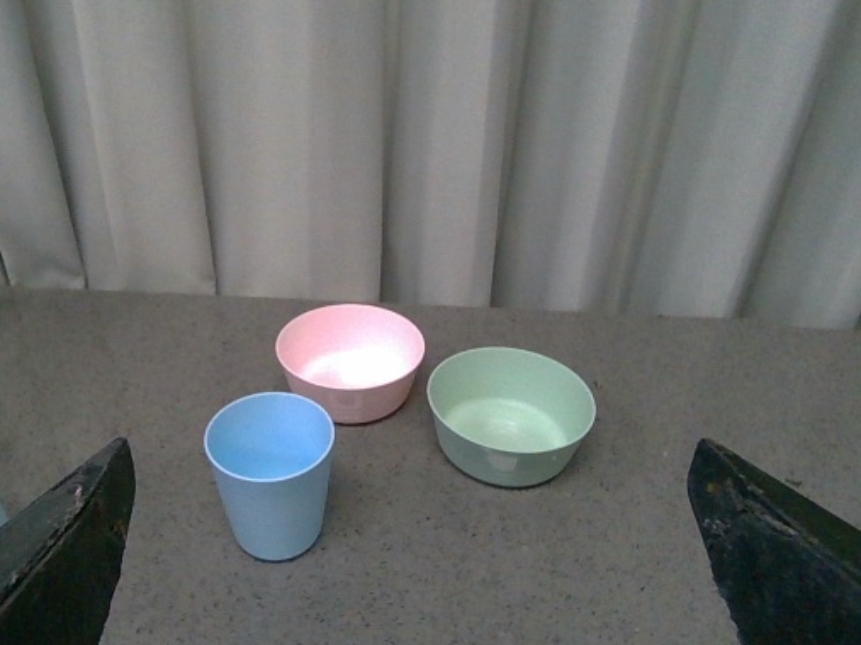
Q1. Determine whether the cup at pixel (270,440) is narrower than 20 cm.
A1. yes

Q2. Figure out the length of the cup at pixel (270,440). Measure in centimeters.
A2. about 10.1 cm

